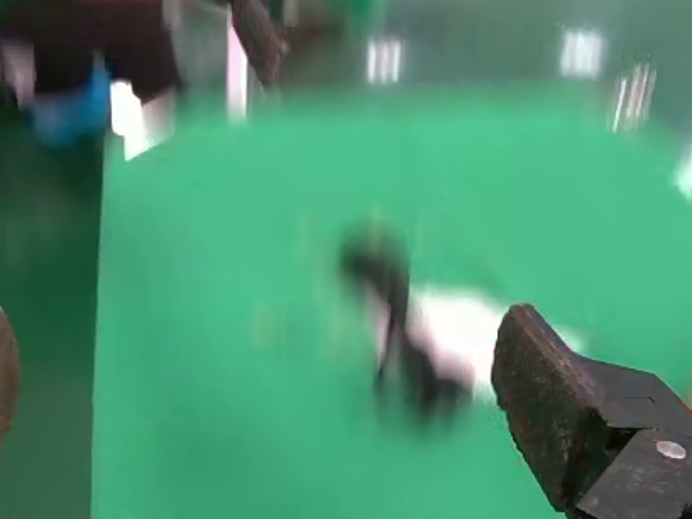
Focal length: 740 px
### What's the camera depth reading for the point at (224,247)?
65.0 centimetres.

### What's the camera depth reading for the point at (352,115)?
83.4 centimetres.

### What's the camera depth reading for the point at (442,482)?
50.5 centimetres.

